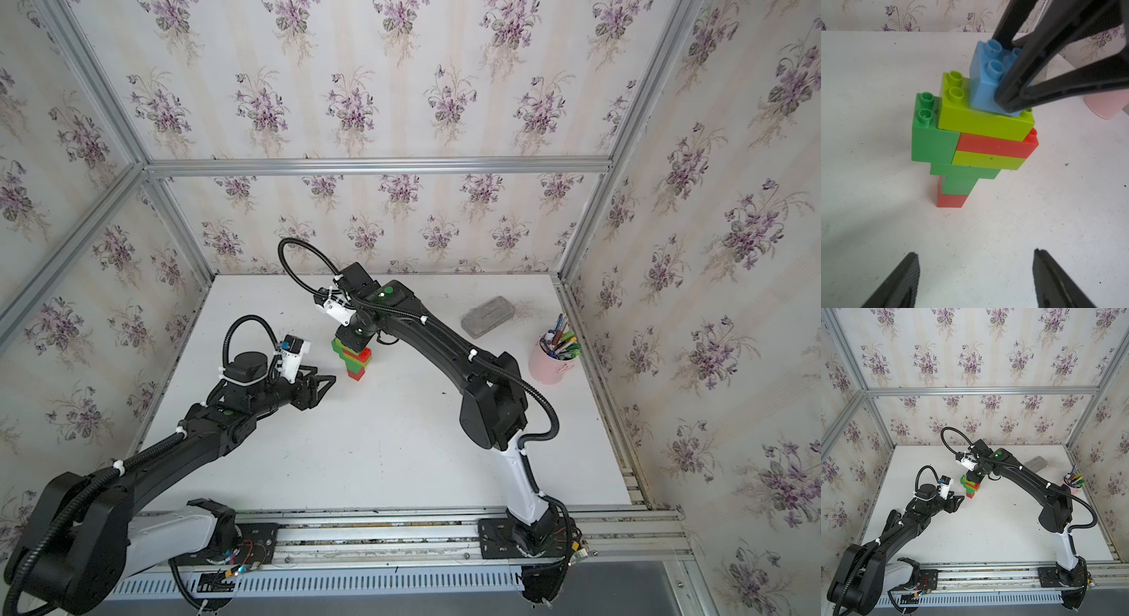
gripper lateral delta to the red brick near (950, 200):
left 3.4 cm
wrist-cam fingertip alignment to the blue brick near (983, 81):
right 0.1 cm, up 8.0 cm
the red brick near (950, 200) along-axis offset from fingertips:
10.7 cm
